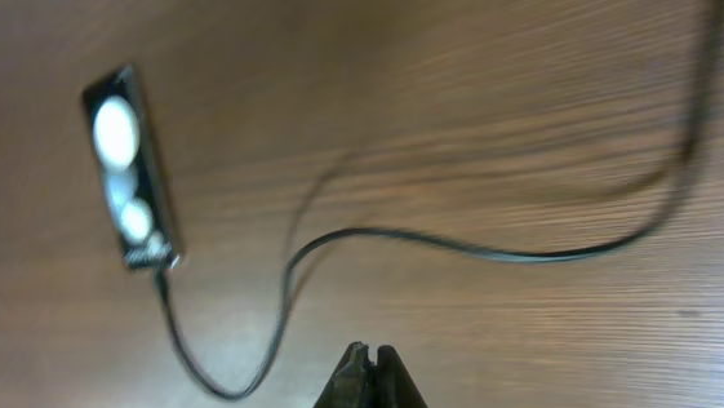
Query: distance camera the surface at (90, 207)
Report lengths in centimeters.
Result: 40.9 centimeters.
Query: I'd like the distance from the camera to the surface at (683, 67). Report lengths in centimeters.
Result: 17.8 centimeters.
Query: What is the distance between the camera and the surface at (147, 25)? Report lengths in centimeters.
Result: 33.7 centimeters.
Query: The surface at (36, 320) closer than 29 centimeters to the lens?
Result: Nope.
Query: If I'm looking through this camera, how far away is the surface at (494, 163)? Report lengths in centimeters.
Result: 22.2 centimeters.
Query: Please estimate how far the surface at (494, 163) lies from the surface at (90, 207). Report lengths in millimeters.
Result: 382 millimeters.
